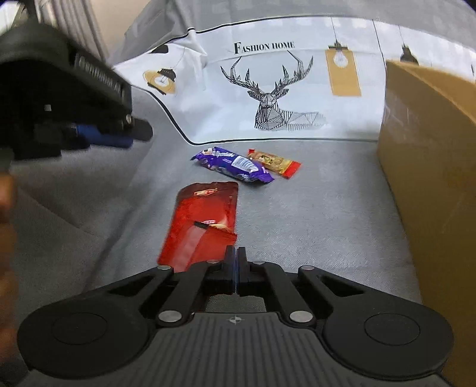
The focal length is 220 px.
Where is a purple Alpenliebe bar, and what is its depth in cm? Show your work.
Position in the image: (235, 167)
Endpoints: (229, 176), (238, 154)
Apparent span = √((238 - 229)² + (176 - 154)²) = 24 px
Physical span ≈ 2.9 cm
Depth = focal length · physical span / apparent span = 220 · 2.9 / 24 = 26.6 cm
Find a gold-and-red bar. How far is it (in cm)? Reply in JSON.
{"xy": [274, 164], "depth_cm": 26.4}
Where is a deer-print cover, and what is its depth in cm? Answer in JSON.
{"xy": [268, 98], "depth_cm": 39.3}
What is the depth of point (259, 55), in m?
0.385
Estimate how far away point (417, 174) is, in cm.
15.2
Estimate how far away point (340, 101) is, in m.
0.349
